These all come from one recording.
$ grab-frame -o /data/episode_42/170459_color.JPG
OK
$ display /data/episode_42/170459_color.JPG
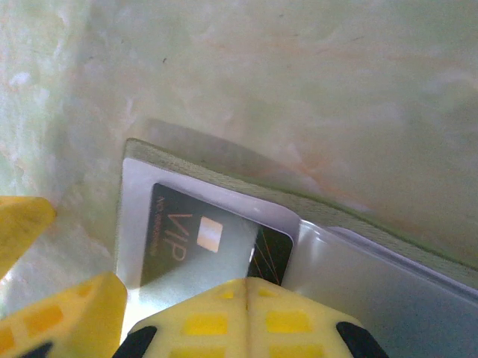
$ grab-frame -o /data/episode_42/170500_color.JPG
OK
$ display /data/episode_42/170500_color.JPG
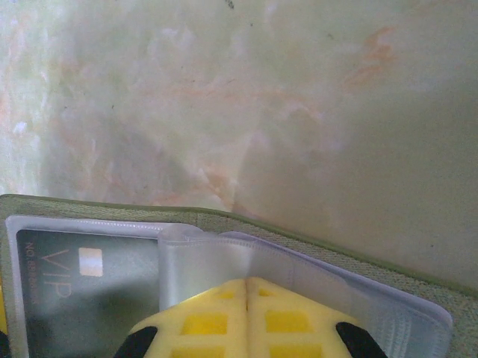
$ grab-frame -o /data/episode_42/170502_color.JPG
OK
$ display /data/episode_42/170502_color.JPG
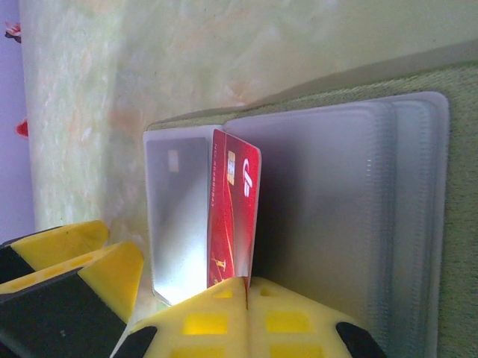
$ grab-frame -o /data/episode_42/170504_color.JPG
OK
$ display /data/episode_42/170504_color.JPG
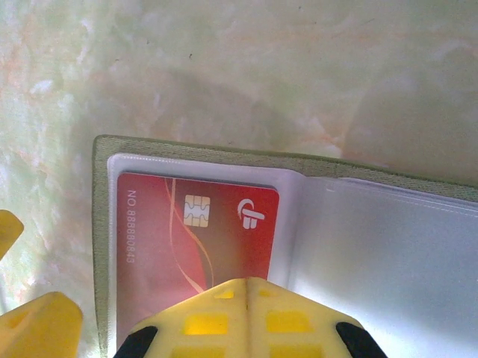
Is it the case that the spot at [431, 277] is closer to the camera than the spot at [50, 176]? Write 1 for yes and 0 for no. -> 1
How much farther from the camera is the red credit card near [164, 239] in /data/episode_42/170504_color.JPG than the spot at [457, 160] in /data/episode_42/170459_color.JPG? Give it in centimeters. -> 3.5 cm
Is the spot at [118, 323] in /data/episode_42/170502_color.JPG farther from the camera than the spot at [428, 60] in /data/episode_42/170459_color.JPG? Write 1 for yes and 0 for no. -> 1
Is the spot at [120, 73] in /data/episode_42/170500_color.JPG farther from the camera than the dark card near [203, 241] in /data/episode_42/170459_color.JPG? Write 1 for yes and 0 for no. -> 1
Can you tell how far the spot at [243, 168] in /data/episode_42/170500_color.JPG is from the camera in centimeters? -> About 10.0 cm
